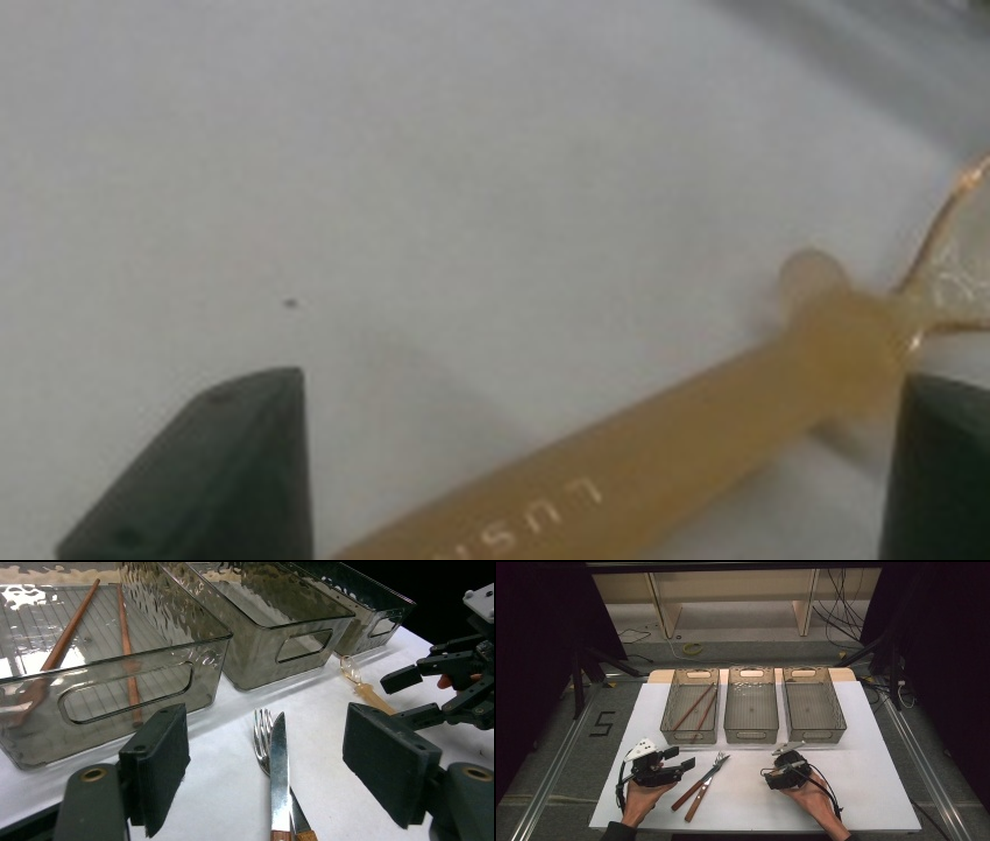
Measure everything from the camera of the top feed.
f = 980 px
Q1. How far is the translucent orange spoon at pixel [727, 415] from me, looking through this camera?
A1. 11.1 centimeters.

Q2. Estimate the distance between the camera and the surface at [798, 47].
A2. Around 14.5 centimeters.

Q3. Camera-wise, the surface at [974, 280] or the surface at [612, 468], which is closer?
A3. I'd say the surface at [612, 468].

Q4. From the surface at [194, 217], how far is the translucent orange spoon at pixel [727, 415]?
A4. Around 7.7 centimeters, point to point.

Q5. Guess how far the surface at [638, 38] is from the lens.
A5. Estimated at 14.7 centimeters.

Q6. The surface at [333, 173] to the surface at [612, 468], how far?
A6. They're about 6.0 centimeters apart.

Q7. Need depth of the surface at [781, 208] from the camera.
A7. It's roughly 13.5 centimeters from the lens.

